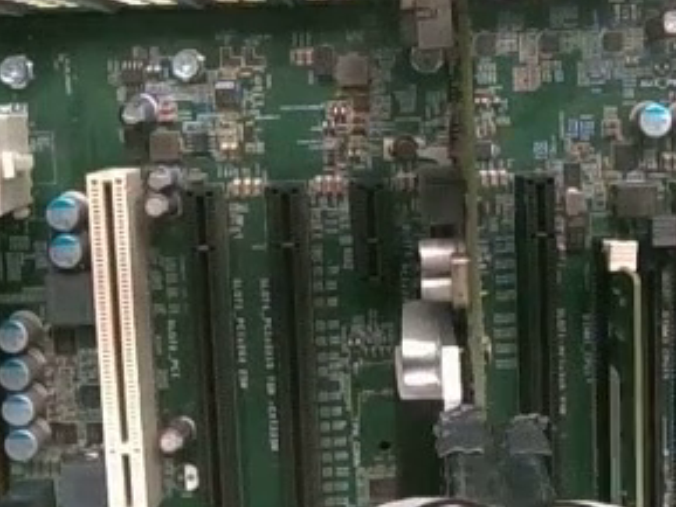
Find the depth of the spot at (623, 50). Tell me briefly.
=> Maybe 8.7 in.
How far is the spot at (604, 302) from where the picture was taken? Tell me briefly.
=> About 8.9 in from the camera.
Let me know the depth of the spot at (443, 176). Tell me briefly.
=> Looks like 6.7 in.
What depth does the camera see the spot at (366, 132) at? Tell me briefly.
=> 9.0 in, roughly.
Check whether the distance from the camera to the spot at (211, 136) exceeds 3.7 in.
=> Yes.
